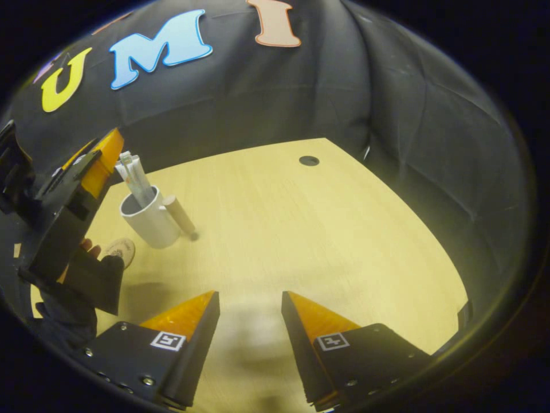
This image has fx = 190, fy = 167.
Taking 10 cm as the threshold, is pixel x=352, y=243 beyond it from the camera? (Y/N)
Y.

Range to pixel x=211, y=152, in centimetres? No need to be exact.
52 cm.

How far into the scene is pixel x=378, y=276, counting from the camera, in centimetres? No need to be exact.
22 cm.

